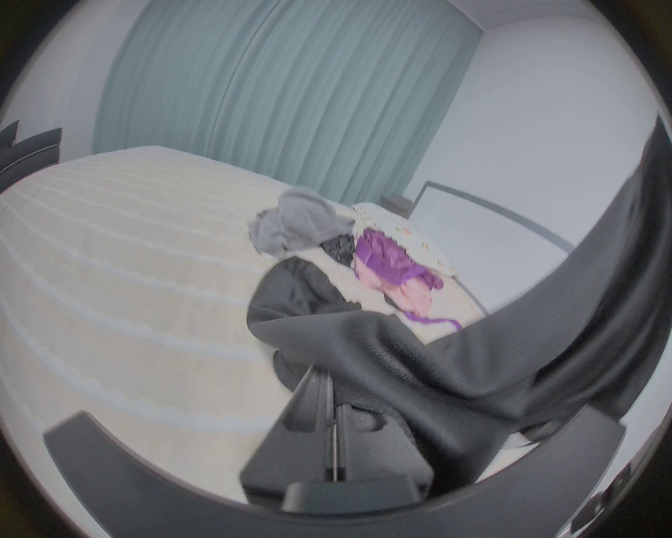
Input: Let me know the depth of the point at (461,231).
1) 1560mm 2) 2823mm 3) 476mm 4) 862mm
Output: 4
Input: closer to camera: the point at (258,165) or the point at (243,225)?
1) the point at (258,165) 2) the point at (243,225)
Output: 2
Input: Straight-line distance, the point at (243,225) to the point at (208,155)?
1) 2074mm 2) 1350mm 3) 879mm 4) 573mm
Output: 2
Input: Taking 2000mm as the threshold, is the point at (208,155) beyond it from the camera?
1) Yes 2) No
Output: 2
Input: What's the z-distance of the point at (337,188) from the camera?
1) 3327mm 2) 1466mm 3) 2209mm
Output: 2
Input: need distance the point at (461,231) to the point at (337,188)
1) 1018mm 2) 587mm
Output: 1
